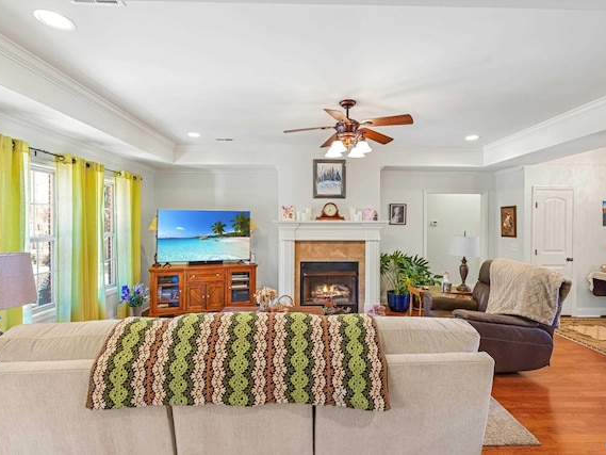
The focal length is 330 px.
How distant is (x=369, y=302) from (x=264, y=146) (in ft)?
9.23

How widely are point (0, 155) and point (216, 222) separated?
270cm

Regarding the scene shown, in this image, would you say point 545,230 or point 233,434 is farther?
point 545,230

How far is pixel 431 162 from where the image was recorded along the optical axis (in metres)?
5.02

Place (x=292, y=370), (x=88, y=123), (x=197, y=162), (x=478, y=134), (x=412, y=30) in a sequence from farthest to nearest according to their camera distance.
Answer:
(x=197, y=162)
(x=478, y=134)
(x=88, y=123)
(x=412, y=30)
(x=292, y=370)

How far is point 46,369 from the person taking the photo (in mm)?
1289

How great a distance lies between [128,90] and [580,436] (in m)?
4.25

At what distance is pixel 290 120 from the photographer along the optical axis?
3.68 m

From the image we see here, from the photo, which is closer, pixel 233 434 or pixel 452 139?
pixel 233 434

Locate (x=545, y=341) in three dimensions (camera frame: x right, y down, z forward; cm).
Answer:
(210, 98, 283)

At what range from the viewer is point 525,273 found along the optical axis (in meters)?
3.00

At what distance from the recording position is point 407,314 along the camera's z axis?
509cm

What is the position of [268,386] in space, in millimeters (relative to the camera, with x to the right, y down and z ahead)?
(-130, 611, 1282)

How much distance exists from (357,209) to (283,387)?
13.1ft

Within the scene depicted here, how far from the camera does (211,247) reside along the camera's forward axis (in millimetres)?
5042

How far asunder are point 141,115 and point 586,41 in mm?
3815

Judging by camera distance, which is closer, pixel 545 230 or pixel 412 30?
pixel 412 30

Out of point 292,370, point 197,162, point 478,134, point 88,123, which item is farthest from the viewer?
point 197,162

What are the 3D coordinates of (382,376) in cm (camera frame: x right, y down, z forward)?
(31, 57, 127)

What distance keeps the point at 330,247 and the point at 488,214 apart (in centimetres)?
289

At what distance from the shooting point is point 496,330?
9.19 feet

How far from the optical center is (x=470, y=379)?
1317 mm

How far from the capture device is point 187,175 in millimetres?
5685
